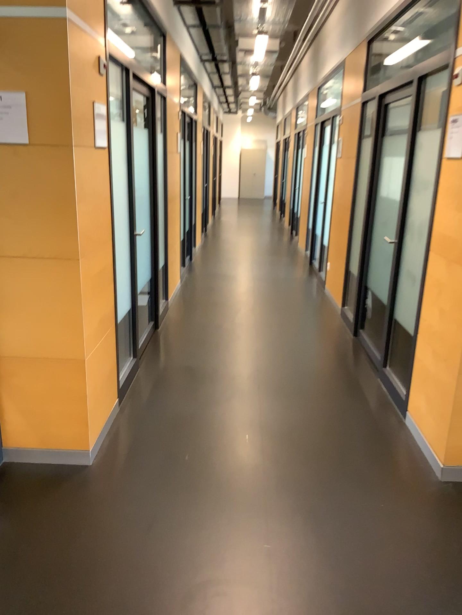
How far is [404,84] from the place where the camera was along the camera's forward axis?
134 inches

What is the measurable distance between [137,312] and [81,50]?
1947 mm

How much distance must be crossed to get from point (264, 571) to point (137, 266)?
2314 mm

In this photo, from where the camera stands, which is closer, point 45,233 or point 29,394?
point 45,233

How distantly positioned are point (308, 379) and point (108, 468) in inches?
65.2

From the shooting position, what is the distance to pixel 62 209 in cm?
230

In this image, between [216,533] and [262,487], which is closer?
[216,533]

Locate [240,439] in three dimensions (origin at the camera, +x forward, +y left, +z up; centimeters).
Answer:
(293, -6, -80)

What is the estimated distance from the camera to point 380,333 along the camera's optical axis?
12.1ft

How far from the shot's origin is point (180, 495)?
243 cm

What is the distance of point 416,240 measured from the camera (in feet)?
9.86

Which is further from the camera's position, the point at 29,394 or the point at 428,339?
the point at 428,339

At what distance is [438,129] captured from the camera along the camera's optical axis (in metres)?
2.86

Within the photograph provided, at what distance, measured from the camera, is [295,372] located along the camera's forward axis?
12.6 feet

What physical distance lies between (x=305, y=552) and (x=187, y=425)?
1158mm

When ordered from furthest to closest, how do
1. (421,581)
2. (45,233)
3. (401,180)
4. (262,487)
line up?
(401,180) → (262,487) → (45,233) → (421,581)

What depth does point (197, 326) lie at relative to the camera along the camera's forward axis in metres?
4.66

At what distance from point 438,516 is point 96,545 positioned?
1522mm

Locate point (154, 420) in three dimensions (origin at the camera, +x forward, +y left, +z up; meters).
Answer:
(3.12, 0.46, -0.73)

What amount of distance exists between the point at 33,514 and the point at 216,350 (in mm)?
2119

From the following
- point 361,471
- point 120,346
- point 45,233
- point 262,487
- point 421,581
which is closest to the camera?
point 421,581

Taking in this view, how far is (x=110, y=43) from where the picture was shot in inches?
115

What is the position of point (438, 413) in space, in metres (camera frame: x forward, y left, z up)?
(2.71, -1.10, -0.59)
